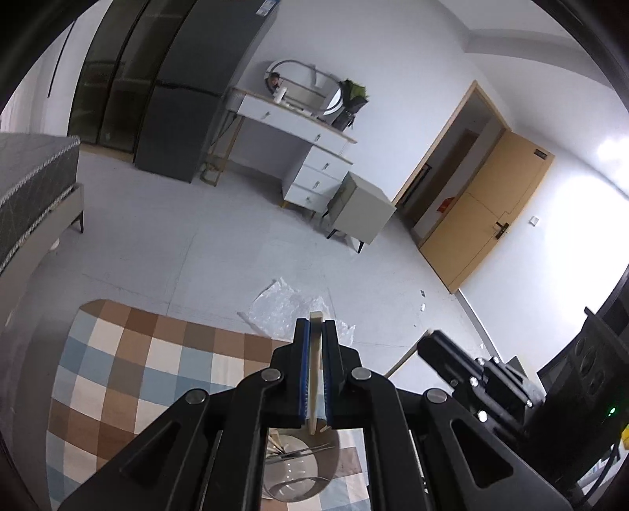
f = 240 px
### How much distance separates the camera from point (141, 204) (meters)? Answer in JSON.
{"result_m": 1.07}

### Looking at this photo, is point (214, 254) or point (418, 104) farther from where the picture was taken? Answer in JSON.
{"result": "point (418, 104)"}

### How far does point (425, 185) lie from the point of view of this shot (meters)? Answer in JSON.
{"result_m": 3.82}

